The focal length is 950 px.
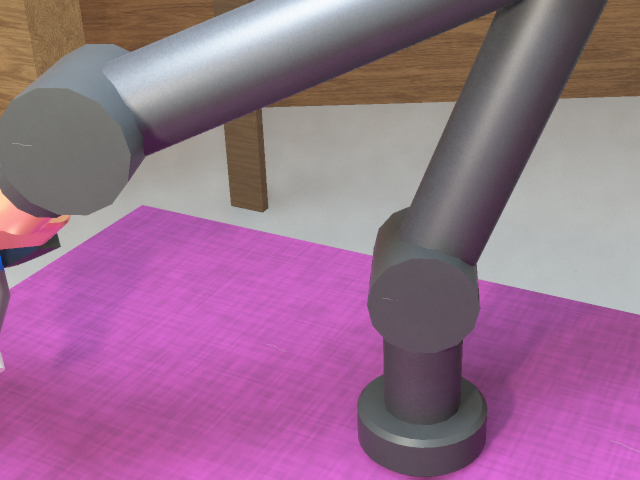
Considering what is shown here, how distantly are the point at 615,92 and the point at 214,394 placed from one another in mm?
3420

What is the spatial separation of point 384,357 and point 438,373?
0.04 metres

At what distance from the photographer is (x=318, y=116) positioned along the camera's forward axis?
12.528 feet

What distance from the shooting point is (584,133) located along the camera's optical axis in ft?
11.65

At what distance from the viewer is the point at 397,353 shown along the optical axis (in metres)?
0.69

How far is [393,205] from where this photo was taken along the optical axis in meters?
3.06

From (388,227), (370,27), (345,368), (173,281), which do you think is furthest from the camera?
(173,281)

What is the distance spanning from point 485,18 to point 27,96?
11.287 ft

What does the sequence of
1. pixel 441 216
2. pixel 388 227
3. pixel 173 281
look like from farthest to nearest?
pixel 173 281 > pixel 388 227 > pixel 441 216

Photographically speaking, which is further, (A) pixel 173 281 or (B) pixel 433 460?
(A) pixel 173 281

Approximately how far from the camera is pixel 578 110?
3.77 metres

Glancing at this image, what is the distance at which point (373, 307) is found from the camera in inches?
25.52

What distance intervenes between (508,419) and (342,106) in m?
3.23

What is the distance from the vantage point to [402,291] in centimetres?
64.0

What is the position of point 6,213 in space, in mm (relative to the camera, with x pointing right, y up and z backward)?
(-199, 17, -603)

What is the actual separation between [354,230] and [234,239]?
1867mm

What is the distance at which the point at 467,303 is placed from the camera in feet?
2.10

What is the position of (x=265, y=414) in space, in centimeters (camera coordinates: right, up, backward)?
(-4.5, -14.3, -78.0)

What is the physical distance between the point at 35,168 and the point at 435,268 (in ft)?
0.86

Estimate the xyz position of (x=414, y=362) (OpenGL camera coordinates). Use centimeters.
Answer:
(6.8, -8.8, -68.1)

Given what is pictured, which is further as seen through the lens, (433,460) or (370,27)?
(433,460)

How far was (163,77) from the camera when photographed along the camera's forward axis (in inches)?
20.73

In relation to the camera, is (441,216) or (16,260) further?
(16,260)
